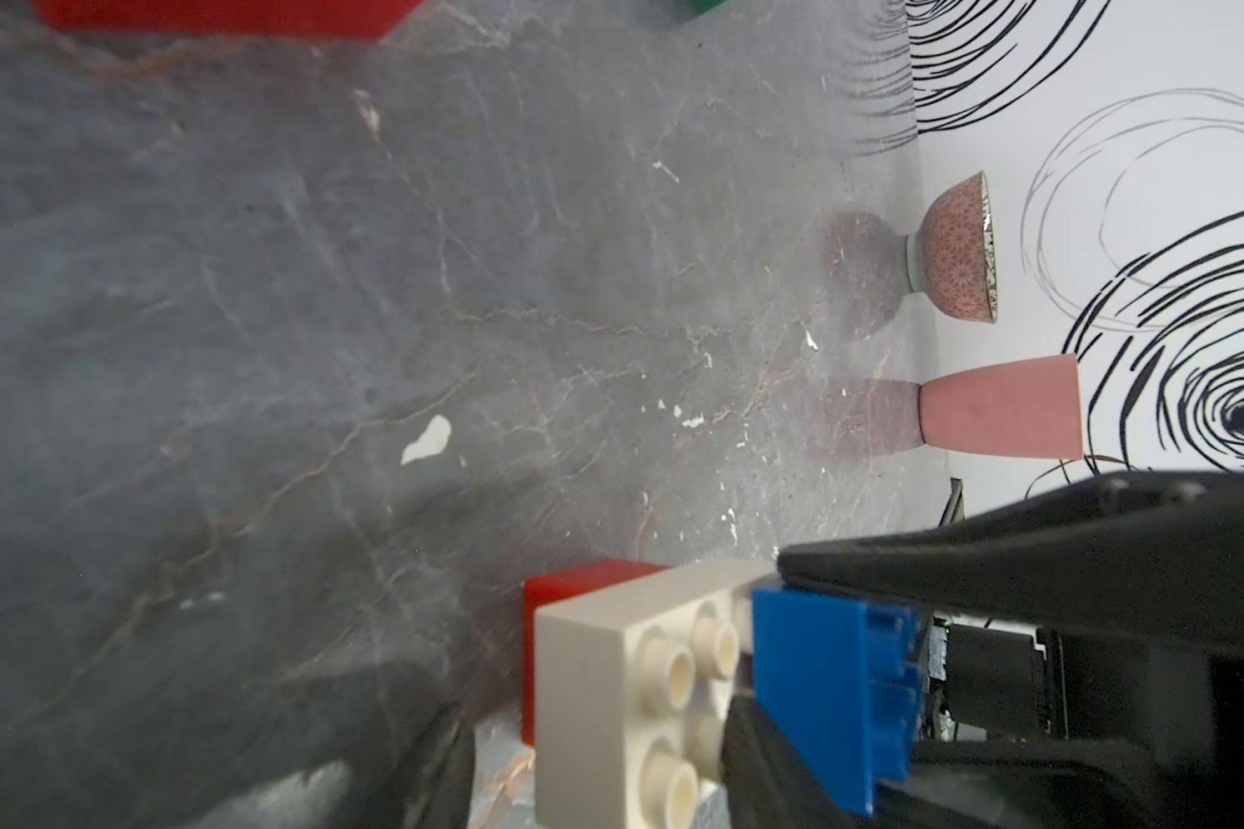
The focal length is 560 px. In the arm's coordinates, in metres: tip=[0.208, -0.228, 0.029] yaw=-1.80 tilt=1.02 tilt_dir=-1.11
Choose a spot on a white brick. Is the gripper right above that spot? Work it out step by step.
White brick: pixel (604, 700)
Where the gripper would land: (592, 717)
Offset right in the image ≈ -0.011 m (measured in the arm's xy plane; from this camera angle, the point appears right of the landing spot)
Offset up in the image ≈ 0.008 m
Image right, in the arm's axes = (cos(yaw), sin(yaw)) = (cos(-1.80), sin(-1.80)) = (-0.227, -0.974)
Image up, in the arm's axes = (-sin(yaw), cos(yaw)) = (0.974, -0.227)
Move = offset right × image right + offset up × image up = -0.011 × (-0.227, -0.974) + 0.008 × (0.974, -0.227) = (0.010, 0.009) m
Target = tip + move = (0.208, -0.228) + (0.010, 0.009) = (0.218, -0.219) m
Distance to move = √(0.010² + 0.009²) = 0.013 m
Lined up (within 0.02 m)? 0.013 < 0.02, so yes
